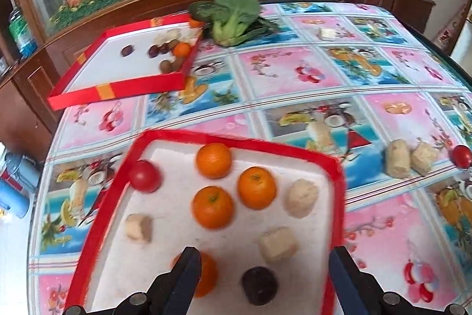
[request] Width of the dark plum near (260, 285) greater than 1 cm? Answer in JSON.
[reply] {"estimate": true}
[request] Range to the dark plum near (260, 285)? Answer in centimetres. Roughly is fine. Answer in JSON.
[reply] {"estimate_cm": 16}
